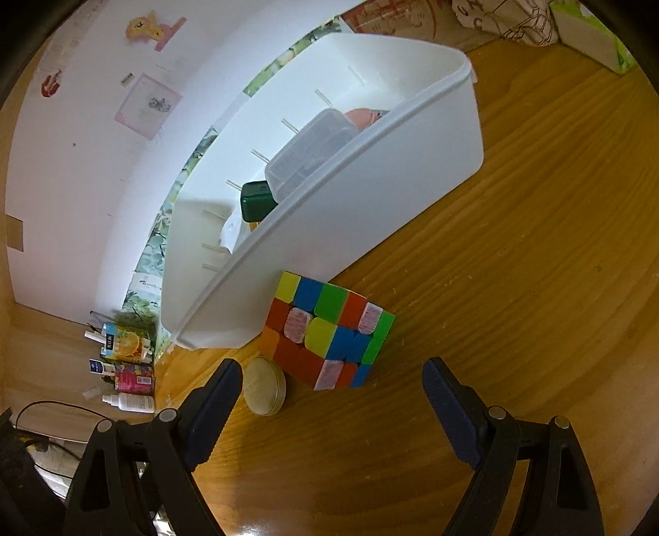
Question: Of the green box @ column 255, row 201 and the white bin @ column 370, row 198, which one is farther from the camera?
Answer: green box

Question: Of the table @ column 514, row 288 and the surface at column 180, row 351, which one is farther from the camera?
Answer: surface at column 180, row 351

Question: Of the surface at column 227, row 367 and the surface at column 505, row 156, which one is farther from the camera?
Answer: surface at column 505, row 156

